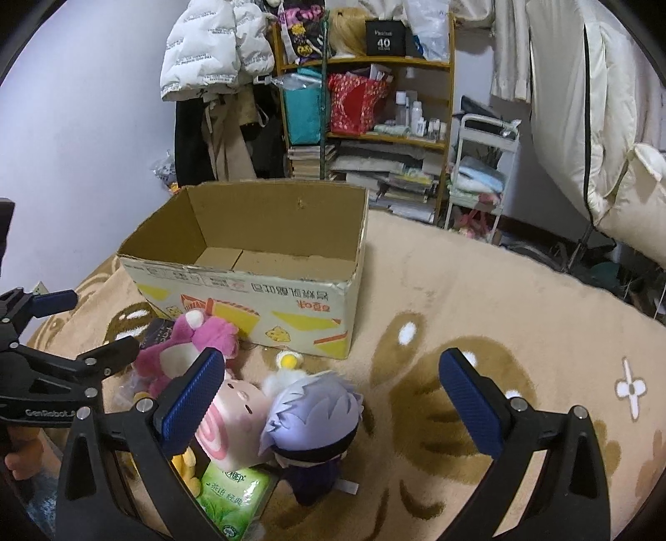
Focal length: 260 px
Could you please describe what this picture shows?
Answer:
A gripper reaches over a beige patterned blanket holding an open cardboard box and a pile of plush toys, with shelves and hanging clothes in the background.
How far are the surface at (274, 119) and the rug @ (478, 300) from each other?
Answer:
46.6 inches
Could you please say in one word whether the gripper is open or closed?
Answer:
Open
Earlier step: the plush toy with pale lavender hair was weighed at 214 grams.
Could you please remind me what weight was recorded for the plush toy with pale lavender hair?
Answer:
214 grams
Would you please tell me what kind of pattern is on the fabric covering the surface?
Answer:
The beige fabric has a pattern of brown cartoon-like shapes with white accents.
